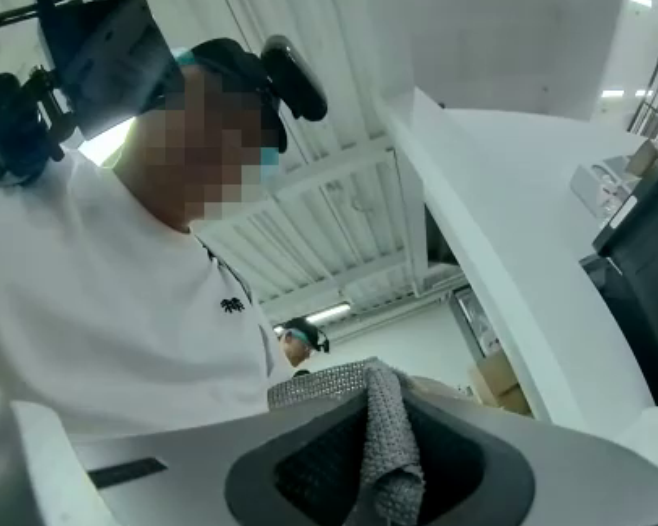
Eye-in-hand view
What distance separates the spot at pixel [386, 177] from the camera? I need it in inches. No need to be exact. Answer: approximately 83 inches
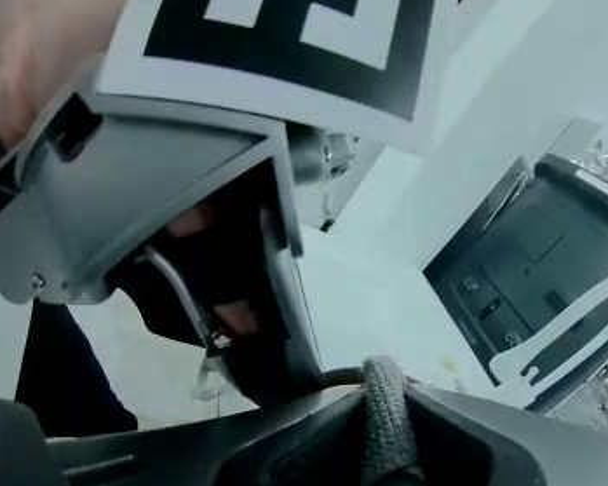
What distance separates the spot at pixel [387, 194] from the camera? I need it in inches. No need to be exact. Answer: approximately 25 inches
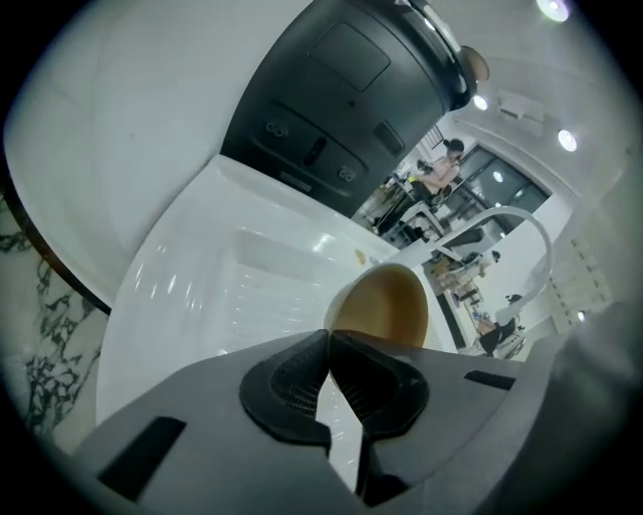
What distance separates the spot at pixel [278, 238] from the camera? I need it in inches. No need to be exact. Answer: approximately 9 inches
